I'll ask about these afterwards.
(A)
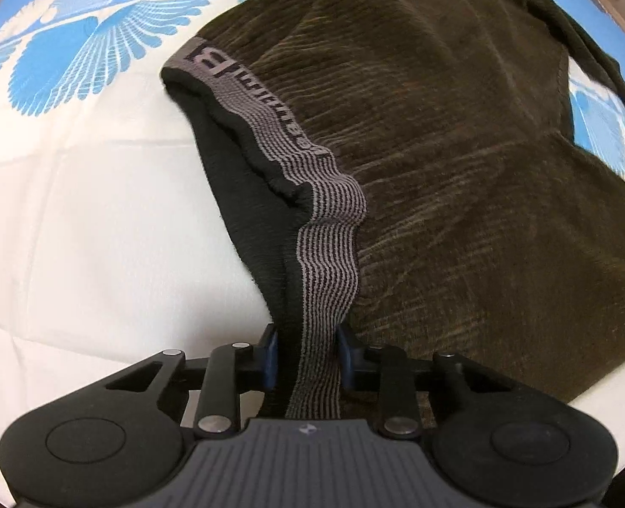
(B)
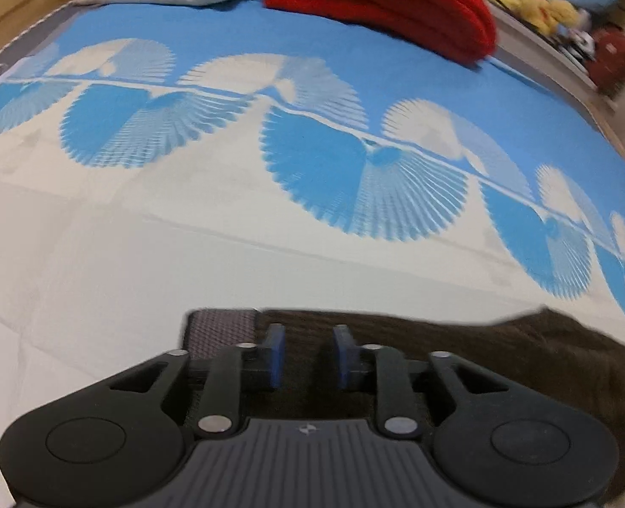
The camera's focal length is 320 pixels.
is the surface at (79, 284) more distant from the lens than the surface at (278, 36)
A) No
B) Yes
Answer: A
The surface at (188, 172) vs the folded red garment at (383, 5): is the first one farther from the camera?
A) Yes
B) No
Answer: B
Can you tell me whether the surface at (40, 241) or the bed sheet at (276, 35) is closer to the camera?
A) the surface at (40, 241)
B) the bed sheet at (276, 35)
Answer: A
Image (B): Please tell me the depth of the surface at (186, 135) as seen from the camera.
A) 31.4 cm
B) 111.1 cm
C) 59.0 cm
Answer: A
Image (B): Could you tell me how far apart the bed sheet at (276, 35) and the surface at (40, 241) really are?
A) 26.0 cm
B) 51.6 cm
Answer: B
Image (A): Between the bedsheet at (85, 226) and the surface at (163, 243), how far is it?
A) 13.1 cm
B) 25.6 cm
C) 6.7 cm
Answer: C
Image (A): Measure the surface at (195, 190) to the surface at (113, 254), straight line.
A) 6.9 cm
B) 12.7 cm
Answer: A
